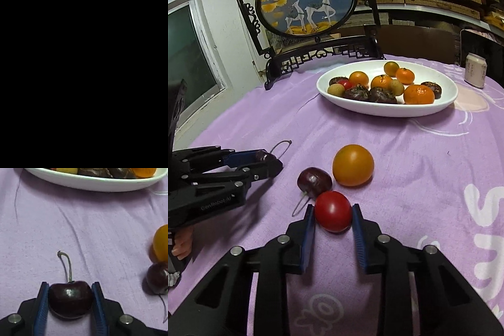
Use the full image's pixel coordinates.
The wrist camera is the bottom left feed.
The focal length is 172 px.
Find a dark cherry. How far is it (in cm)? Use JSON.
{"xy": [70, 299], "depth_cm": 10.4}
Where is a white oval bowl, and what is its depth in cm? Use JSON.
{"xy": [41, 171], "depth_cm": 18.3}
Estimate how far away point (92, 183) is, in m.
0.17
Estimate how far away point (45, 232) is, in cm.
16.6
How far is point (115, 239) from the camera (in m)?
0.16
